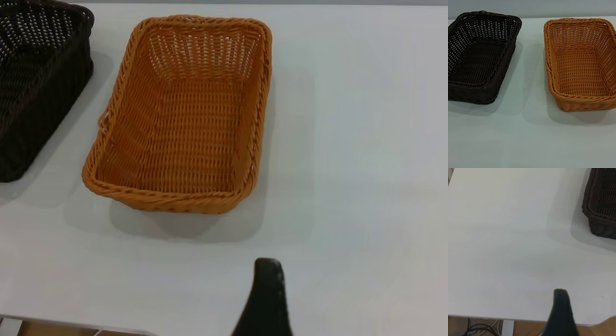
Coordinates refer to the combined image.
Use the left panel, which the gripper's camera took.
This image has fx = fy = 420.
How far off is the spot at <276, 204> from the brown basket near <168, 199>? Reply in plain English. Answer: The straight-line distance between the brown basket near <168, 199> and the spot at <276, 204> is 6.2 in.
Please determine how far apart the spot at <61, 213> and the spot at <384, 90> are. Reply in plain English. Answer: The Euclidean distance from the spot at <61, 213> to the spot at <384, 90> measures 18.9 in.
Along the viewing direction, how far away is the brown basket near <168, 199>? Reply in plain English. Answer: Relative to the camera, the brown basket near <168, 199> sits at a depth of 17.2 in.
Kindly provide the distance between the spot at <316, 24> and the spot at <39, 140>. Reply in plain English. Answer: The actual distance between the spot at <316, 24> and the spot at <39, 140> is close to 18.7 in.
